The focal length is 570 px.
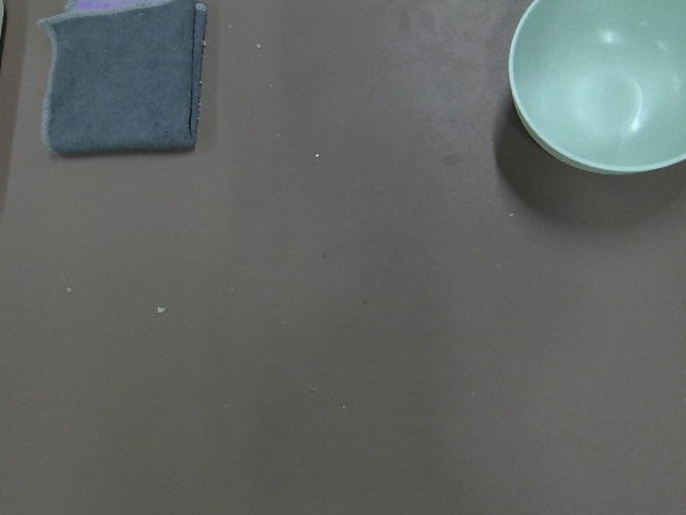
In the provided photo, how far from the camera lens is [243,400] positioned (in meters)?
0.402

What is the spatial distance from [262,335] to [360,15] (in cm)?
25.0

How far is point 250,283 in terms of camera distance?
41.3cm

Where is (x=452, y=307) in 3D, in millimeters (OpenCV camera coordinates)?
(75, 34, 386)

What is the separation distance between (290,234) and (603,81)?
0.240m

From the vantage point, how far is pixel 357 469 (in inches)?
15.03

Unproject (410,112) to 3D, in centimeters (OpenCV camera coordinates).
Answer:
(4.9, -10.6, 41.0)

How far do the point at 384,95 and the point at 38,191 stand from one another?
0.283 meters

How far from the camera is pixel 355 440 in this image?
1.262ft

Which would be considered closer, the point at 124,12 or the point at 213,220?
the point at 213,220

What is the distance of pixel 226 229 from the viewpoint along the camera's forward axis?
1.383 ft

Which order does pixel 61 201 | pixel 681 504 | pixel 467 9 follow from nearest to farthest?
pixel 681 504 → pixel 467 9 → pixel 61 201

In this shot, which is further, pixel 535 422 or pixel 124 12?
pixel 124 12

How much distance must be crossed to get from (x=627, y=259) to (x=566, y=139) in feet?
0.291

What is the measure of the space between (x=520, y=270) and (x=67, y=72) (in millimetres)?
381

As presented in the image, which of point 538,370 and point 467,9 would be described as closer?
point 538,370

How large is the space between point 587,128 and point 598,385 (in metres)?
0.170

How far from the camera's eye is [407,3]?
42.2 centimetres

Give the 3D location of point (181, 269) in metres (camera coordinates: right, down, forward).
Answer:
(-0.120, 0.009, 0.423)

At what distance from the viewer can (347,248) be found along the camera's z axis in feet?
1.326

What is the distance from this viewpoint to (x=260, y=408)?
15.71 inches

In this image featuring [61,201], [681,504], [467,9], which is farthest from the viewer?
[61,201]

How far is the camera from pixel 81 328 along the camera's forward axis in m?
0.430
